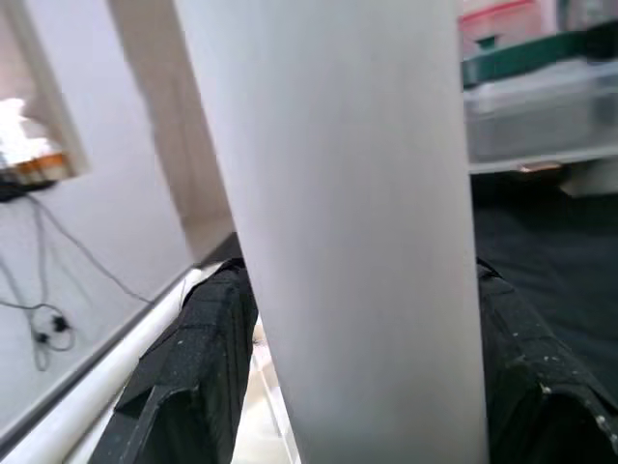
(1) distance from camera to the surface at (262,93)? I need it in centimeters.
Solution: Maybe 6 cm.
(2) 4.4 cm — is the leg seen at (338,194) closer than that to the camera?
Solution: No
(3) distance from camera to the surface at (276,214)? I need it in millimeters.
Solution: Close to 59 mm.
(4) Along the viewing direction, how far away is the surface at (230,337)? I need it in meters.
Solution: Close to 0.07 m.
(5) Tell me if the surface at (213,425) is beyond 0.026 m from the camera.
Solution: Yes
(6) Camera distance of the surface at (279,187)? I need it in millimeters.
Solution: Maybe 58 mm.
